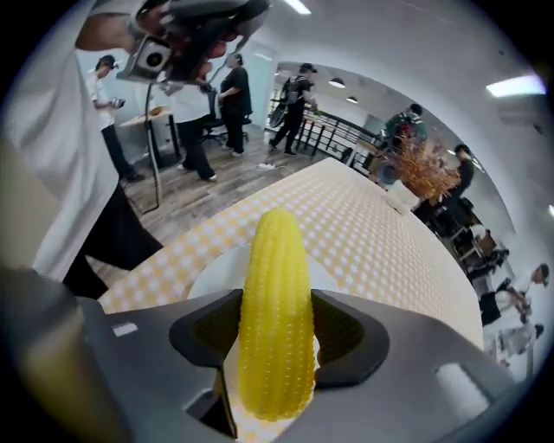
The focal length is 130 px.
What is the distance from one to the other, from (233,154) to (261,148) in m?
0.654

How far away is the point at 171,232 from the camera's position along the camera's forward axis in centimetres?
98.0

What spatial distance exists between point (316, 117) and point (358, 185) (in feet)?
9.354

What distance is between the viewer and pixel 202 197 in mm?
1279

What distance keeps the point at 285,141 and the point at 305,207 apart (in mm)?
3317

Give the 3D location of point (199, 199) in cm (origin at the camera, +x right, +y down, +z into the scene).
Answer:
(-81.8, -26.0, 125.5)

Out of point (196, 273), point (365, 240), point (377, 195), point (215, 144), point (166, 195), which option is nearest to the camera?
point (196, 273)

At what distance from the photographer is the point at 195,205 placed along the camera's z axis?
1.198m

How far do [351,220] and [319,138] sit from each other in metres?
2.870

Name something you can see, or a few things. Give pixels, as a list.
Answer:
- corn cob [274,320]
- plate [213,273]

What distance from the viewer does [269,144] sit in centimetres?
254.6

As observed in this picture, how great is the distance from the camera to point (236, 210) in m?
0.205

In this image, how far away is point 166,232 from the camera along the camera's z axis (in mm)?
964

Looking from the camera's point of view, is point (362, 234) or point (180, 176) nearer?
point (362, 234)

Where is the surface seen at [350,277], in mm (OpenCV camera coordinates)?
(104, 76, 164)

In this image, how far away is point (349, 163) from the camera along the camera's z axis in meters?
1.962

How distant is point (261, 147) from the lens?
93.77 inches

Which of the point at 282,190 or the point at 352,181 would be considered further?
the point at 352,181
